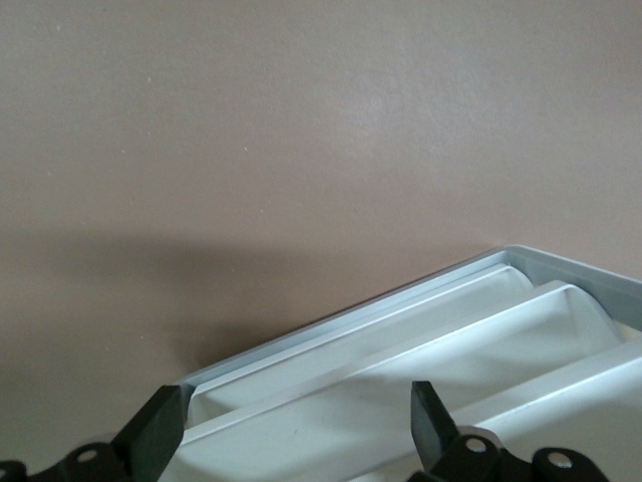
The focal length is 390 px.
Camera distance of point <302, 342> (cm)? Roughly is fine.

29 cm.

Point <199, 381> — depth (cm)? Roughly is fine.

29 cm.

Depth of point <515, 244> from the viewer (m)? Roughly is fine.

0.30 m.

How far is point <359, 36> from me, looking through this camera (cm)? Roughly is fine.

27 cm.

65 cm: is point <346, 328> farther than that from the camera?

No.

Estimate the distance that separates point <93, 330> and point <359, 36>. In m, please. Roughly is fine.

0.29 m.

